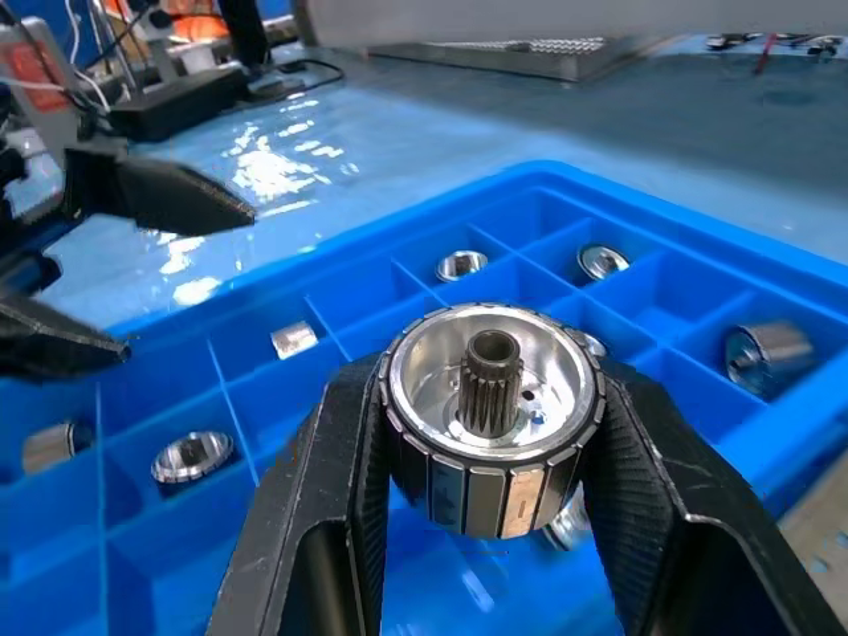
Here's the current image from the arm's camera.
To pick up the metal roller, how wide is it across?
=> ~3.1cm
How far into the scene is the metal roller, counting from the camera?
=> ~7.6cm
